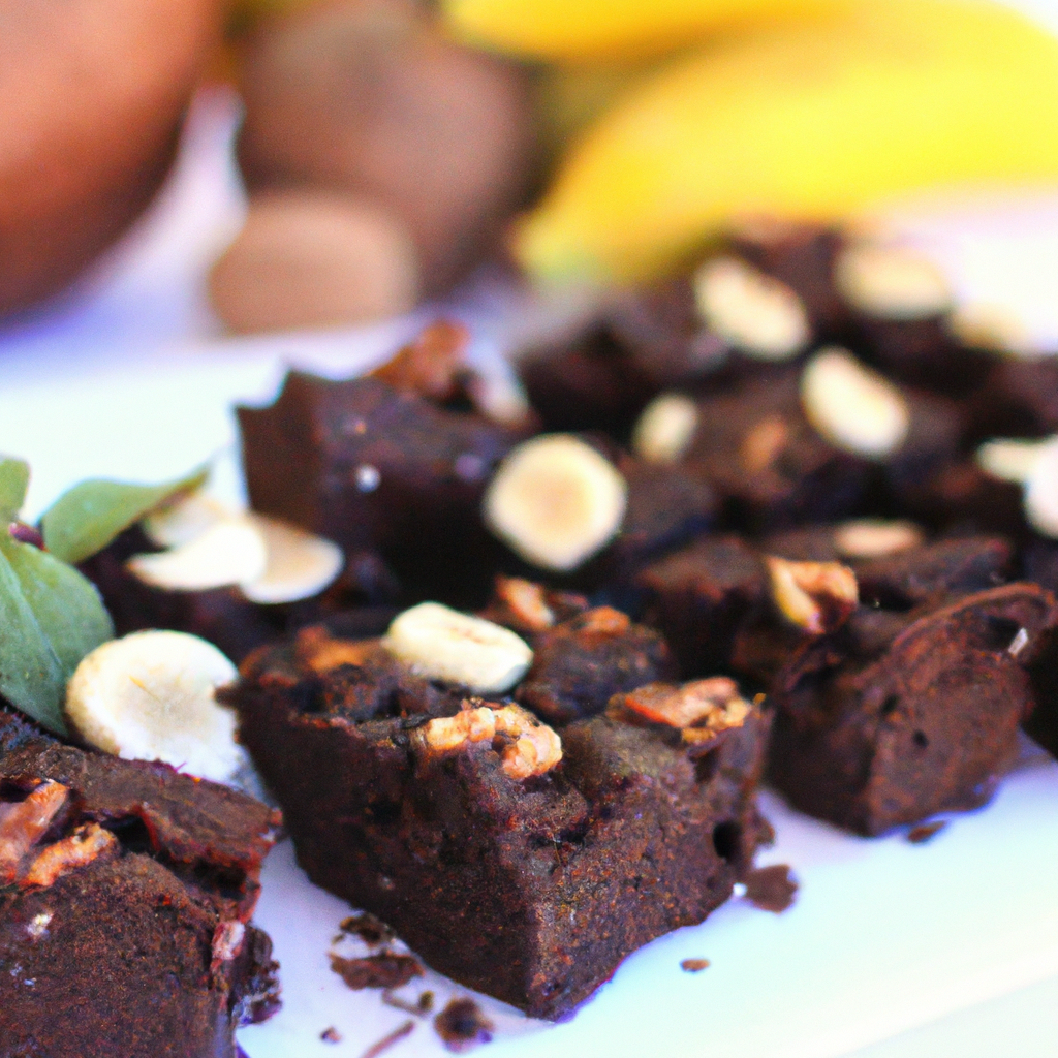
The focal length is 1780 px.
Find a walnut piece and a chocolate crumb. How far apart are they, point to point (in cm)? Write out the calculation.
Walnut piece: at (498, 730), depth ≈ 24.9 cm
Chocolate crumb: at (377, 970), depth ≈ 25.4 cm
Offset in the image plane ≈ 3.9 cm
Depth offset = 25.4 - 24.9 = 0.5 cm
Straight-line distance = √(offset in the image plane² + depth offset²) = √(3.9² + 0.5²) = 3.9 cm
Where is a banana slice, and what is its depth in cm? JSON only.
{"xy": [157, 704], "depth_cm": 25.9}
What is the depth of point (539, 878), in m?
0.243
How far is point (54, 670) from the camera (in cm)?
25.6
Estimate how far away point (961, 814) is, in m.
0.286
